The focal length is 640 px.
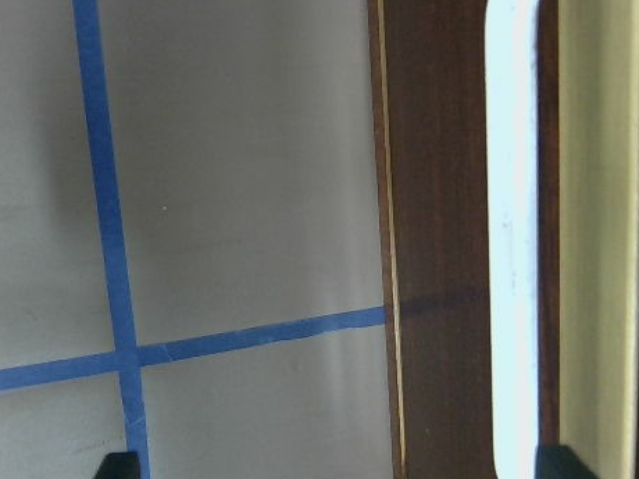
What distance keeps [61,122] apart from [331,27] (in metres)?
0.134

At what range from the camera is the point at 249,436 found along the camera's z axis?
333 mm

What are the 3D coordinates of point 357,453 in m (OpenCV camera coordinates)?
(0.021, 0.118, 0.359)

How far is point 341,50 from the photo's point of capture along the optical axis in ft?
1.030

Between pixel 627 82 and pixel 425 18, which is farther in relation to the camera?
pixel 425 18

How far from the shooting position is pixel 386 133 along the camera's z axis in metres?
0.315

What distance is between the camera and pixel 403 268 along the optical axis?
0.322 meters

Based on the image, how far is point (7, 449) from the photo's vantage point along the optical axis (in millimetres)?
289

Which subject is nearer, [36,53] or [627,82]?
[627,82]

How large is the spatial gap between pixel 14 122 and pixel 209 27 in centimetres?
9.5

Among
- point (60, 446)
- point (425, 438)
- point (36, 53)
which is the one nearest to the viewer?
point (36, 53)

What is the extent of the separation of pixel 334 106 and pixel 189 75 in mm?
72

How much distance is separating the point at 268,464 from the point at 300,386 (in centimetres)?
4.5

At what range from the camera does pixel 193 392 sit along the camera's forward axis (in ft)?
1.041

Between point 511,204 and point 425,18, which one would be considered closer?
point 511,204

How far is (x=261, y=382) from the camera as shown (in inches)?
12.99

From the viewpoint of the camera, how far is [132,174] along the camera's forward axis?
0.288m

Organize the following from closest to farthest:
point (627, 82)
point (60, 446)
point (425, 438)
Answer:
point (627, 82)
point (60, 446)
point (425, 438)

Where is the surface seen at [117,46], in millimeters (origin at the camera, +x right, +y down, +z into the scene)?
(-88, -84, 276)

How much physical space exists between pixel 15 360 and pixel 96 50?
0.142 m

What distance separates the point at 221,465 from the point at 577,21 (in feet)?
0.855

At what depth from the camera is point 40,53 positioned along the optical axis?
0.871ft

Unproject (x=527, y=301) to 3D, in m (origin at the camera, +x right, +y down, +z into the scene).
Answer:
(0.057, 0.017, 0.182)
